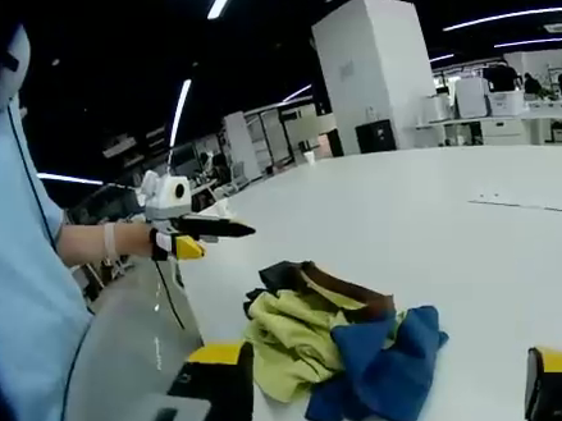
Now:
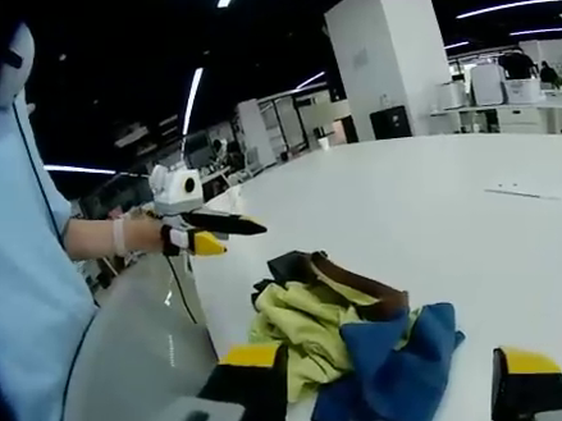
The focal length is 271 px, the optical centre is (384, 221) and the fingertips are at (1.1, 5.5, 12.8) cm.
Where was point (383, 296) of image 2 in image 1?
[369, 300]
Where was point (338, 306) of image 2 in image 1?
[328, 312]
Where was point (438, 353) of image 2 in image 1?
[423, 352]
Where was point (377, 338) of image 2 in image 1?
[365, 339]
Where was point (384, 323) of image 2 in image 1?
[371, 324]
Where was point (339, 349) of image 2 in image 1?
[331, 351]
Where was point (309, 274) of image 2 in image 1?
[299, 282]
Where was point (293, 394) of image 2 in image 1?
[286, 394]
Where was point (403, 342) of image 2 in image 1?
[390, 342]
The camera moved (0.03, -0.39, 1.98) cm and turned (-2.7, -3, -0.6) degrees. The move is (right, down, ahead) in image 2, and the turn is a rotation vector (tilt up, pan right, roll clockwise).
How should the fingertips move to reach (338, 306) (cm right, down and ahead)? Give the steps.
Match in image 1: (328, 312)
Lens distortion: small
Corrected for the turn = (328, 312) rotated by (2.7, 3, 0.6) degrees = (342, 297)
Parallax in y = 297 − 306 = -9 px, too small to triangulate
Depth ≈ 30.6 cm
Right of the camera ≈ -5.5 cm
Down from the camera ≈ 10.1 cm
Offset = (right, down, depth) − fingertips = (-5.5, 10.1, 30.6) − (1.1, 5.5, 12.8) = (-6.6, 4.6, 17.8) cm
Between the fingers? no
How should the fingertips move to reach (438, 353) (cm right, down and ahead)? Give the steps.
Match in image 1: (423, 352)
Lens distortion: too large to triangulate
Depth ≈ 20.6 cm
Right of the camera ≈ 4.5 cm
Down from the camera ≈ 11.2 cm
Offset = (right, down, depth) − fingertips = (4.5, 11.2, 20.6) − (1.1, 5.5, 12.8) = (3.4, 5.7, 7.8) cm
Between the fingers? no
